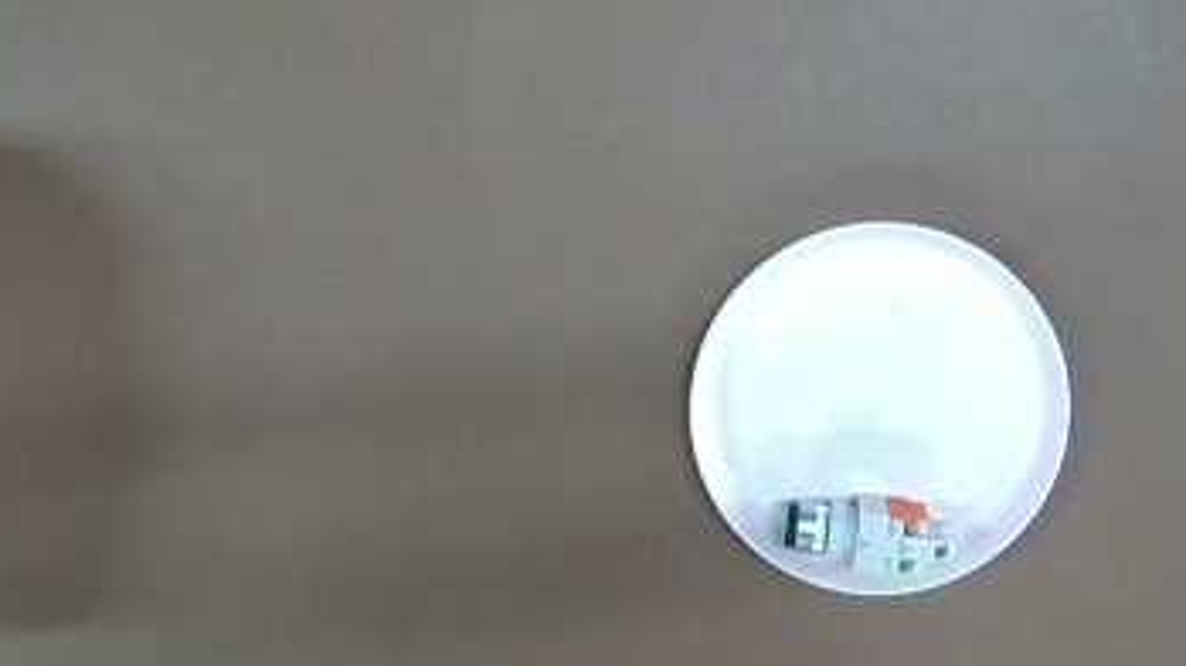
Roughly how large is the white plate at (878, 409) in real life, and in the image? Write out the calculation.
True size ≈ 18.7 cm
Edge pixels: (691, 409), (1072, 409)
Size in the image = 1072 - 691 = 381 px
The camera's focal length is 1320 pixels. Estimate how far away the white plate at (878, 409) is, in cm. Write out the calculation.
Depth = focal length * true size / size in the image = 1320 * 18.7 / 381 = 64.8 cm
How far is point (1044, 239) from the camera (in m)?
0.645
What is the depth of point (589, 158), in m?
0.645
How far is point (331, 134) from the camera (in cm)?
64.7
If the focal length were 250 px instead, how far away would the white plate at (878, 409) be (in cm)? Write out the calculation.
Depth = focal length * true size / size in the image = 250 * 18.7 / 381 = 12.3 cm
